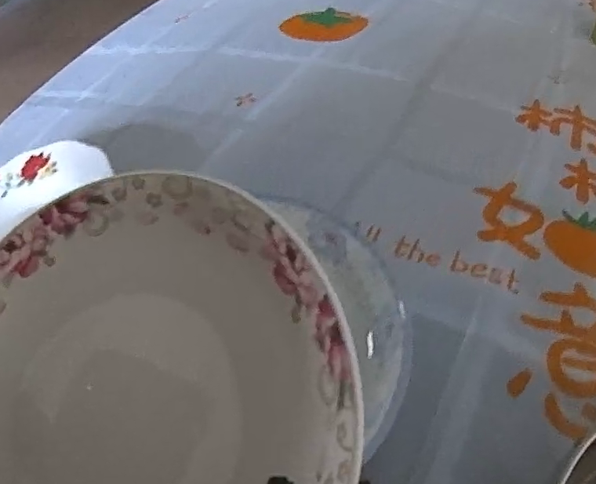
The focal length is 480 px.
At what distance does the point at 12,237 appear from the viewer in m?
0.170

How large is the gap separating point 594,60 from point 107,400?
1.764 feet

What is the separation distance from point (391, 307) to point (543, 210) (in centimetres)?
15.0

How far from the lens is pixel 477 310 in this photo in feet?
0.777

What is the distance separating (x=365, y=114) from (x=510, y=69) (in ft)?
0.539

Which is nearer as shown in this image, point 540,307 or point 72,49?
point 540,307

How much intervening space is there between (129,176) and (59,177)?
19.9cm

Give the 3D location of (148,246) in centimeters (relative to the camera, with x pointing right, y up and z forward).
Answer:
(-5.5, 0.0, 17.4)

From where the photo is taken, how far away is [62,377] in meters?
0.161

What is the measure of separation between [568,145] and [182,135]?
0.295m

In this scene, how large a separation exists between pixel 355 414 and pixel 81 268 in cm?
12.4

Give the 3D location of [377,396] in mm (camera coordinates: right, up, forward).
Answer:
(32, -60, 180)

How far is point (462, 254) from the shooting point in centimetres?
26.2

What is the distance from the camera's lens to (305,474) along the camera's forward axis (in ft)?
0.383

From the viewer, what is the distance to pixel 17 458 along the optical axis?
0.478 feet

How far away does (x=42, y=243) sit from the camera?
175mm

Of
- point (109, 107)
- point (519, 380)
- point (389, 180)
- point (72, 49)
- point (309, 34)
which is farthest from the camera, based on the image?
point (72, 49)

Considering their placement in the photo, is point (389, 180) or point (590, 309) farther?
point (389, 180)

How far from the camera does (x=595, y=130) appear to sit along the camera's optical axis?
33.7 centimetres

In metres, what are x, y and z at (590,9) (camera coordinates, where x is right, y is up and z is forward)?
(0.395, 0.366, 0.538)

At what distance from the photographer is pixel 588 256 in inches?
10.01

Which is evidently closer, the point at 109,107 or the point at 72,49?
the point at 109,107

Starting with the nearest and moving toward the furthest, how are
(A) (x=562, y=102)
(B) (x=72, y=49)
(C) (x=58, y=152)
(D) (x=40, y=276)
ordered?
(D) (x=40, y=276), (C) (x=58, y=152), (A) (x=562, y=102), (B) (x=72, y=49)
